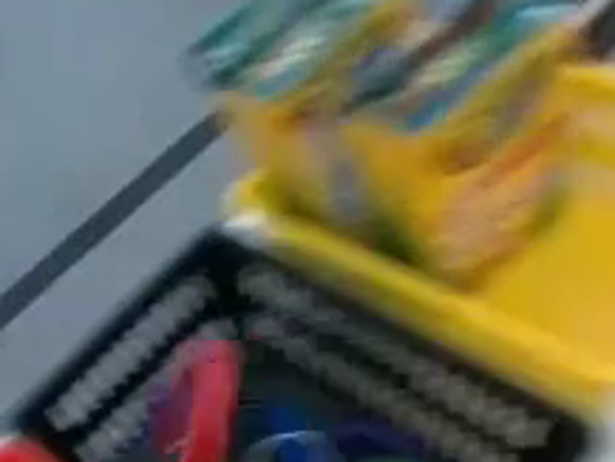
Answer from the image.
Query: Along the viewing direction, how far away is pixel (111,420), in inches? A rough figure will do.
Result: In this image, the depth of pixel (111,420) is roughly 13 in.
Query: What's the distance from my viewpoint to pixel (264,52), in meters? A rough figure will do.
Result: The depth of pixel (264,52) is 0.33 m.
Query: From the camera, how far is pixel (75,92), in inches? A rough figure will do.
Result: Relative to the camera, pixel (75,92) sits at a depth of 88 in.
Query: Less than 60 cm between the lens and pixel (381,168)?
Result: yes
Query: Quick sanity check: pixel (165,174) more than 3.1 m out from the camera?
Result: no
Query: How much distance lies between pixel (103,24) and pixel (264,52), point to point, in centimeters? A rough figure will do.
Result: Straight-line distance, pixel (103,24) to pixel (264,52): 221 cm.
